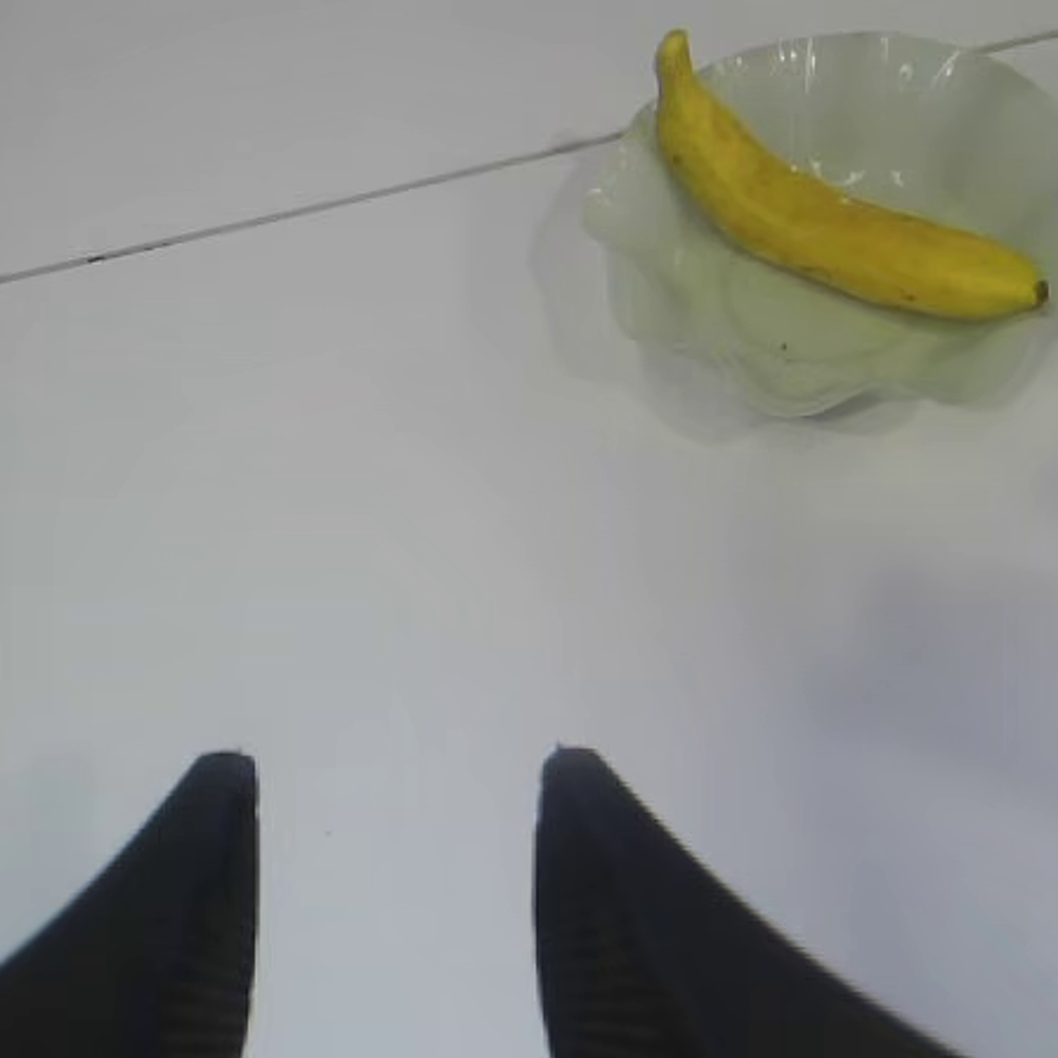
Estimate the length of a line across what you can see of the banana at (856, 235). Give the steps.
Actual size ≈ 17.4 cm
Opposite edges: (657, 104), (983, 318)
Apparent size = √((983 − 657)² + (318 − 104)²) = 390 px
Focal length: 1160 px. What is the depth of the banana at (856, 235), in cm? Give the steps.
Depth = focal length × actual size / apparent size = 1160 × 17.4 / 390 = 51.8 cm
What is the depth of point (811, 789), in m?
0.448
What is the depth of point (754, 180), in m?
0.550
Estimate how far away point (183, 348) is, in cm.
62.9
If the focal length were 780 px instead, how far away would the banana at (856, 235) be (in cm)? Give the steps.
Depth = focal length × actual size / apparent size = 780 × 17.4 / 390 = 34.8 cm
